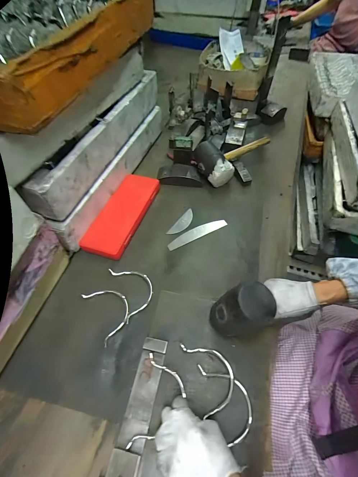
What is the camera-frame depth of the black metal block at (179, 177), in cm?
66.9
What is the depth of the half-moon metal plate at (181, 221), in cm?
58.8
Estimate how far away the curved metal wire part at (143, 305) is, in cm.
48.6
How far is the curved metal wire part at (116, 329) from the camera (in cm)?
45.8
